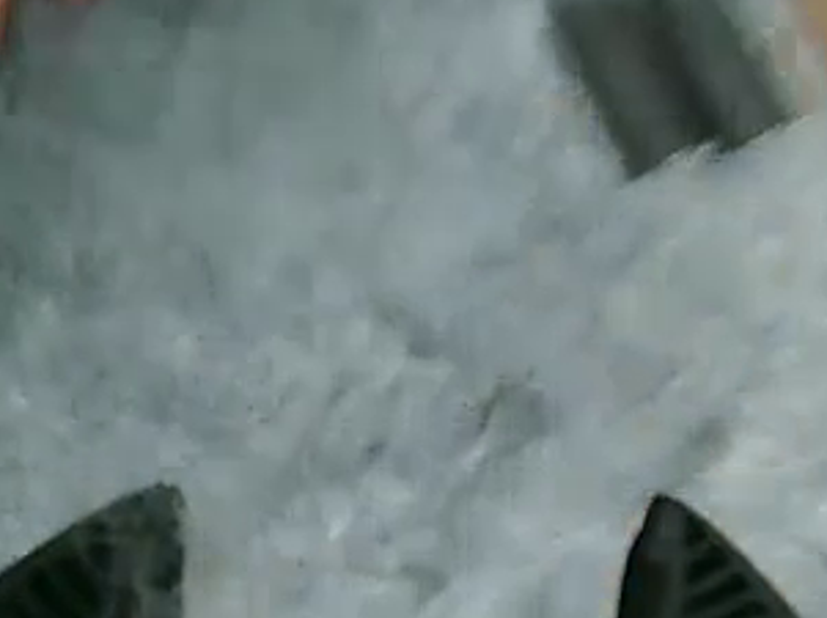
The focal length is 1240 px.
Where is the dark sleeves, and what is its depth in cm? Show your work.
Pixel: (666, 56)
Opposite edges: (592, 98), (734, 20)
Size in pixels = √((734 - 592)² + (98 - 20)²) = 162 px
Physical size ≈ 3.0 cm
Depth = focal length · physical size / size in pixels = 1240 · 3.0 / 162 = 23.0 cm
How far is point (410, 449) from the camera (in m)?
0.231
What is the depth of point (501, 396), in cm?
23.4
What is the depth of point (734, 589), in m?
0.110
